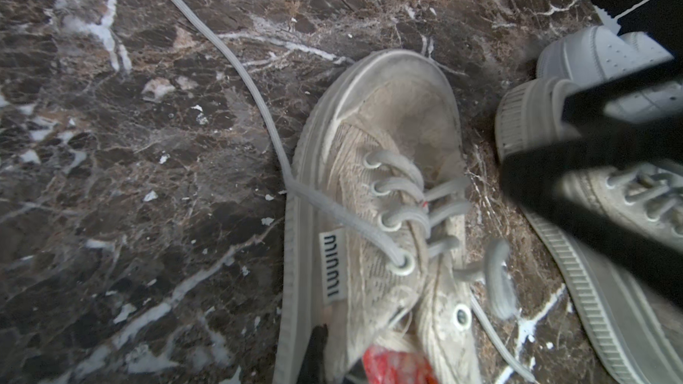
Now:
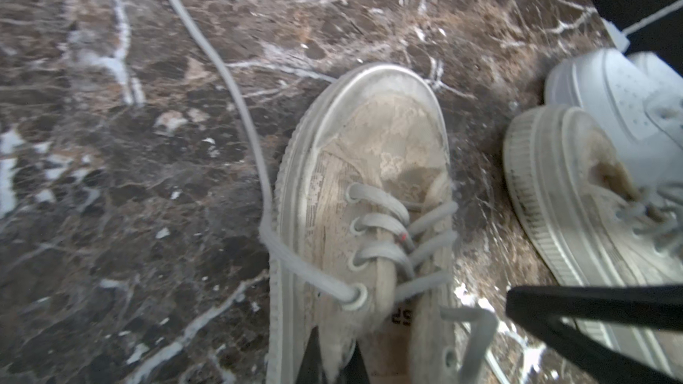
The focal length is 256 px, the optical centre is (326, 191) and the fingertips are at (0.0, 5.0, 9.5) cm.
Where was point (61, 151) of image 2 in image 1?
[47, 114]
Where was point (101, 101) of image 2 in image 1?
[87, 66]
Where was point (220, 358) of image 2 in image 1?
[209, 319]
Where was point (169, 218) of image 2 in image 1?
[157, 182]
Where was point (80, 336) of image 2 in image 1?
[65, 295]
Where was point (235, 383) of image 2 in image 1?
[225, 345]
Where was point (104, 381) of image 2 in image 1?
[90, 339]
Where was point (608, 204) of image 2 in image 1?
[600, 172]
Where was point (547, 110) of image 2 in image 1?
[538, 82]
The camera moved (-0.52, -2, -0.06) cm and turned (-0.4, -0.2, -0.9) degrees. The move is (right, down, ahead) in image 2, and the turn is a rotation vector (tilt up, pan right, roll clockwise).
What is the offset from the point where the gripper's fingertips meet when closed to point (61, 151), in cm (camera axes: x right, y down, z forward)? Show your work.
In image 1: (47, 114)
Lens distortion: small
Without the rotation = (47, 114) rotated by (0.4, 0.2, 0.9) degrees = (50, 108)
Shift in y = 108 - 151 = -43 px
Pixels from centre = 108 - 191 = -83 px
Depth = (focal length * move down - pixels from centre * move ahead) / shift = (256 * (-2) - (-83) * (-0.06)) / (-43) = (-512 - 4.98) / (-43) = -516.98 / (-43) = 12.0 cm
Right of the camera ~ -12.4 cm
Down from the camera ~ -1.7 cm
From the fingertips = (right, down, depth) - fingertips = (-12.4, -1.7, 12.0) - (0.0, 5.0, 9.5) = (-12.4, -6.7, 2.5) cm
Would closing now pinch that exact spot? no
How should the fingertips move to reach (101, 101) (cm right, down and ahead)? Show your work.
In image 1: (87, 66)
Lens distortion: small
Without the rotation = (87, 66) rotated by (0.4, 0.2, 0.9) degrees = (90, 60)
Shift in y = 60 - 101 = -41 px
Pixels from centre = 60 - 191 = -131 px
Depth = (focal length * move down - pixels from centre * move ahead) / shift = (256 * (-2) - (-131) * (-0.06)) / (-41) = (-512 - 7.86) / (-41) = -519.86 / (-41) = 12.7 cm
Right of the camera ~ -11.2 cm
Down from the camera ~ -4.2 cm
From the fingertips = (right, down, depth) - fingertips = (-11.2, -4.2, 12.7) - (0.0, 5.0, 9.5) = (-11.2, -9.2, 3.2) cm
Would closing now pinch that exact spot? no
